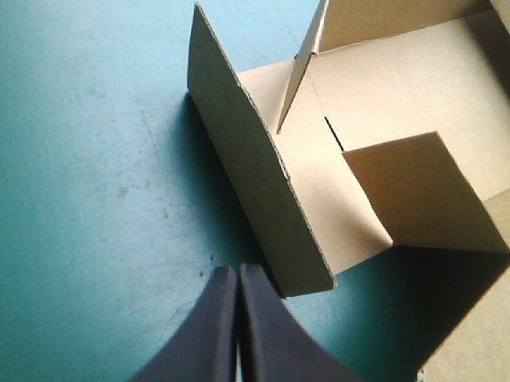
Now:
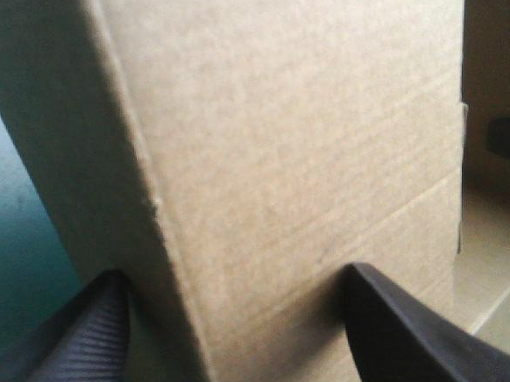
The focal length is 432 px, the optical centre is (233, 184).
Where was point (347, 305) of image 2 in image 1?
on the gripper
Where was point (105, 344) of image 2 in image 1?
on the gripper
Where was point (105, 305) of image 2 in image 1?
on the gripper
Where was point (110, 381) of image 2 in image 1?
on the gripper
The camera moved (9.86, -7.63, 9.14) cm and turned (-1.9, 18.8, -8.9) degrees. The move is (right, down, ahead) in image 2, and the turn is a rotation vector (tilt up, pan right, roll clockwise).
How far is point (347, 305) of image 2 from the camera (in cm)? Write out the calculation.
Match in image 1: it moves with the camera, so can't triangulate
Estimated depth ≈ 11.6 cm
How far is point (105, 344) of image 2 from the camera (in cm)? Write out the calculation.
Match in image 1: it moves with the camera, so can't triangulate
Estimated depth ≈ 9.9 cm
